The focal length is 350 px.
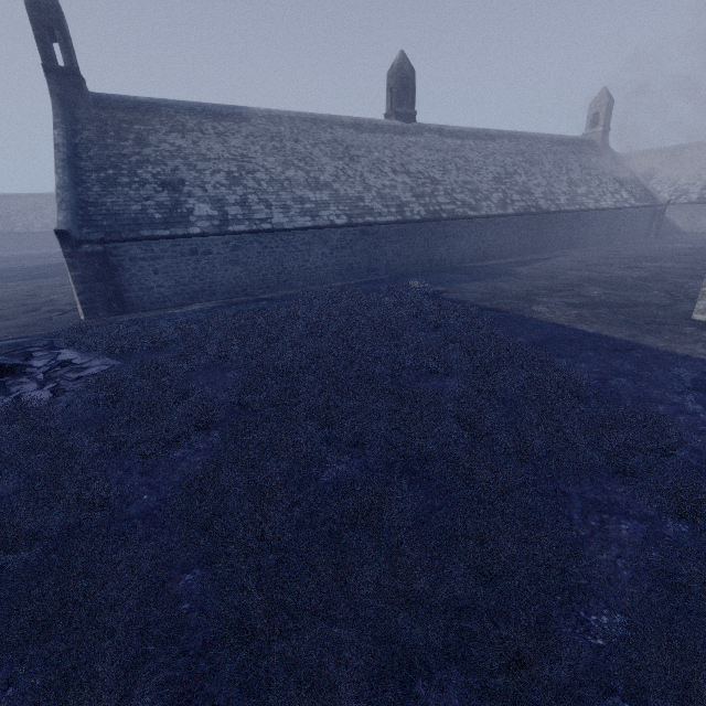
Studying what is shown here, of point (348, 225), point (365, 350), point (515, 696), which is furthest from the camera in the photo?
point (348, 225)

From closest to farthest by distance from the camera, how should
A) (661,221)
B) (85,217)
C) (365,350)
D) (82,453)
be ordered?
(82,453) → (365,350) → (85,217) → (661,221)

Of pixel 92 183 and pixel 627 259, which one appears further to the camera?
pixel 627 259

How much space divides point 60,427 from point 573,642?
7.26 metres

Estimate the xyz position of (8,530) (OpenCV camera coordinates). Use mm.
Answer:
(-3531, 1813, 3615)

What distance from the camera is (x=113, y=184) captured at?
47.4 feet

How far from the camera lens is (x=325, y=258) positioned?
58.5 ft

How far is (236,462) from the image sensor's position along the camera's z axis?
15.0 feet

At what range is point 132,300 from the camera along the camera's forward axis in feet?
47.1

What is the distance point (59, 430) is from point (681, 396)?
10901 millimetres

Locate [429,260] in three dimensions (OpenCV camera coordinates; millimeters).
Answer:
(4575, -5496, 21062)

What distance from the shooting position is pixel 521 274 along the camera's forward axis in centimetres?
1850

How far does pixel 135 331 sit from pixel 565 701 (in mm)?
11840

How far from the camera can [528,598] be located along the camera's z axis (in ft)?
9.57

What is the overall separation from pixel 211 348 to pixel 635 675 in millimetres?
9085

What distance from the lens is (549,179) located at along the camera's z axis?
27.0 m

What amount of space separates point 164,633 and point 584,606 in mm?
3518

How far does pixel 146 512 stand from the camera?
4.39 meters

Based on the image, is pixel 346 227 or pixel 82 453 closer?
pixel 82 453

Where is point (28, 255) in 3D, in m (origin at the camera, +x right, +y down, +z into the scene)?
(-44.29, -13.31, 48.12)

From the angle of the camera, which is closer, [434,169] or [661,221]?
[434,169]

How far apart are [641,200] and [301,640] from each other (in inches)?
1603

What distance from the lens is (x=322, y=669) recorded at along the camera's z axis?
2.60 meters
